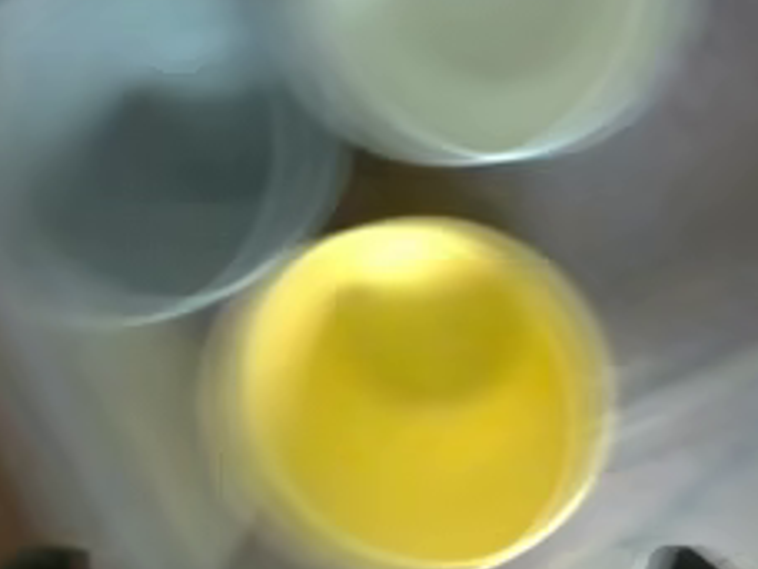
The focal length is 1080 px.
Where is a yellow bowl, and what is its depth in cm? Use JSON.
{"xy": [413, 357], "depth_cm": 25.6}
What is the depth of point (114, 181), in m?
0.273
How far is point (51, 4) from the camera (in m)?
0.221
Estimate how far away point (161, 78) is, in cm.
28.2
